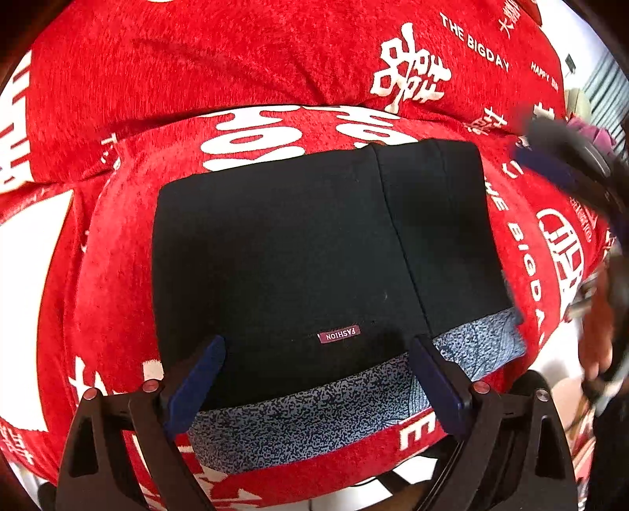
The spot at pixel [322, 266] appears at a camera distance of 0.137 m.
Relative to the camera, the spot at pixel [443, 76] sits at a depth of 0.327 m.
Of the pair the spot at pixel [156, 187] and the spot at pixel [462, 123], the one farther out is the spot at pixel [462, 123].
